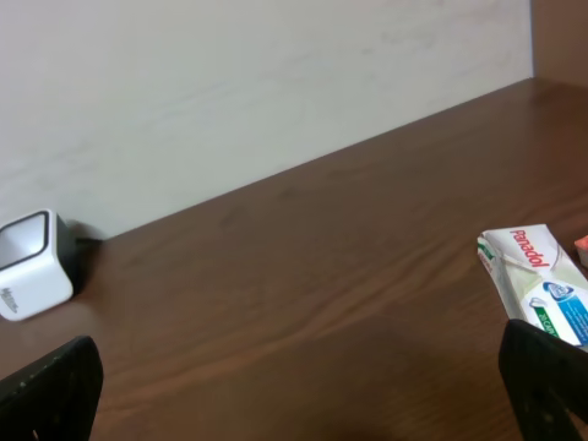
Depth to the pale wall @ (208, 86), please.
approx. 55.4cm
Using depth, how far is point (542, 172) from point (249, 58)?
approx. 39.6cm
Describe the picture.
Two black gripper tips frame a brown wooden surface with a white and black object on the left, a Panadol box on the right, and a pale wall behind.
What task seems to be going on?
A gripper seems to be moving over a table, perhaps to pick up or place an item, but the exact task isn't clear.
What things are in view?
Panadol box, white and black object, brown table, pale wall, gripper tips, part of a reddish object
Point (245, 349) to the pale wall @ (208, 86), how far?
approx. 37.5cm
